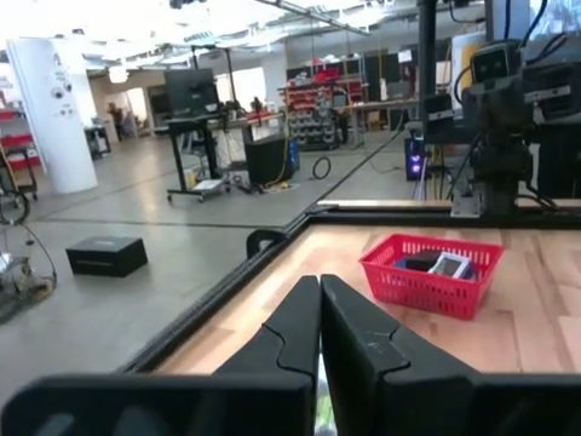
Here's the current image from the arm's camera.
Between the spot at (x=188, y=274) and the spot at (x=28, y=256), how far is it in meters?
1.69 m.
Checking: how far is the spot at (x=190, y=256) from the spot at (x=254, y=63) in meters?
3.56 m.
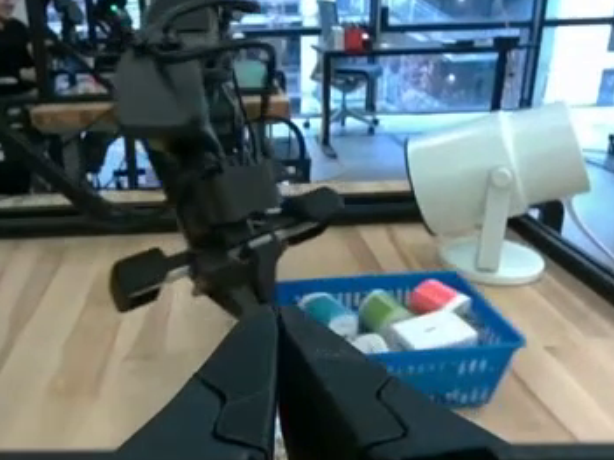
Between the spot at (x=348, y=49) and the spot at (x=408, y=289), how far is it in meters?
3.79 m.
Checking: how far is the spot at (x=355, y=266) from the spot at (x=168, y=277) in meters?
0.27 m.
